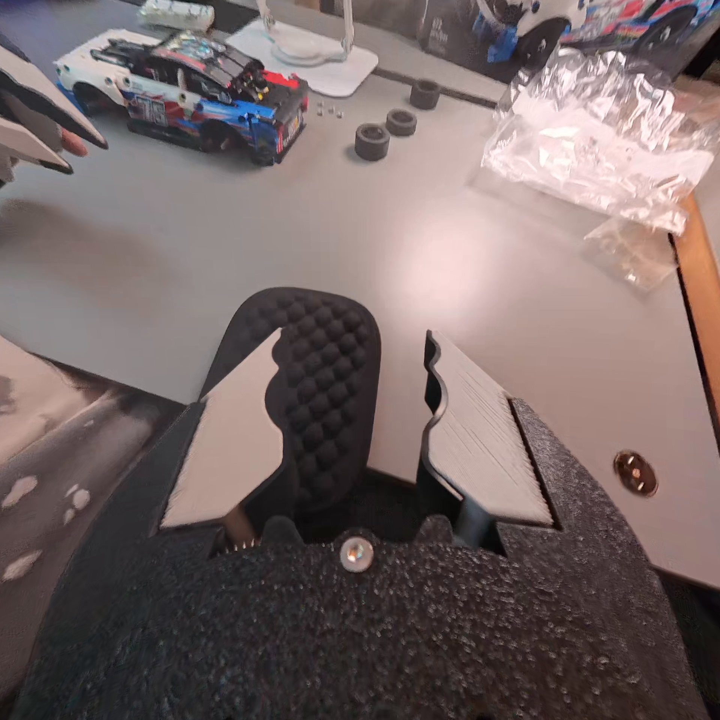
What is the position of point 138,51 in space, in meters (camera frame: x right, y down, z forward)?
(-0.251, -0.349, 0.342)

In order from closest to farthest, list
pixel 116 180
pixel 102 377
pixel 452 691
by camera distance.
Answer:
pixel 452 691 < pixel 102 377 < pixel 116 180

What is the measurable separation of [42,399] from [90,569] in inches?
9.24

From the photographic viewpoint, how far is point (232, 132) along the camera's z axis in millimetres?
350

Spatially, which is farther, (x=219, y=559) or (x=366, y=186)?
(x=366, y=186)

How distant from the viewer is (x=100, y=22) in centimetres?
46.5

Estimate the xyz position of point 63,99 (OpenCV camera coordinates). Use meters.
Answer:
(-0.211, -0.185, 0.215)

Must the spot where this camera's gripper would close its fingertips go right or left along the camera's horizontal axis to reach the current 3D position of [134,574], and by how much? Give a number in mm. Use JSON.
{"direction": "left", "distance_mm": 39}

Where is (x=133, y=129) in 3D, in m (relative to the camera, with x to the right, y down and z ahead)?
(-0.268, -0.272, 0.357)

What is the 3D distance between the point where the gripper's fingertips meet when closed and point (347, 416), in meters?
0.083

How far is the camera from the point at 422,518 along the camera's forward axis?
0.720 feet

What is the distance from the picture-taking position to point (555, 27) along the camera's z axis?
17.35 inches

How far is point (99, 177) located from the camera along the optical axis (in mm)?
321

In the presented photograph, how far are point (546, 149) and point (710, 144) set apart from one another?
0.170 meters

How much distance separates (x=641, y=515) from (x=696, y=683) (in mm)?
1054

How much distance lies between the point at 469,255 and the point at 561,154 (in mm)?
181

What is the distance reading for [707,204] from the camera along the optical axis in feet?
1.173

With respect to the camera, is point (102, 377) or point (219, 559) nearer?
point (219, 559)

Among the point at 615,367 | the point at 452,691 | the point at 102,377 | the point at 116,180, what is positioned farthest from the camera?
the point at 116,180

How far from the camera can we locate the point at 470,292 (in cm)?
30.5

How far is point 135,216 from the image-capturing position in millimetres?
303

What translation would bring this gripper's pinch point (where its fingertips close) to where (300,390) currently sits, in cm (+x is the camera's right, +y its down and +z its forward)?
(-4.3, 3.6, 6.7)

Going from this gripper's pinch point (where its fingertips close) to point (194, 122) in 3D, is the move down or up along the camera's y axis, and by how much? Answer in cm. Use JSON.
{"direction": "up", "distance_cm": 24.7}

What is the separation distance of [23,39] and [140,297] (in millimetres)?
503

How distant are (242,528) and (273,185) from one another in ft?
1.232

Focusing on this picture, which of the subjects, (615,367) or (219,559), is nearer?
(219,559)

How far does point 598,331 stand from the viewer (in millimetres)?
299
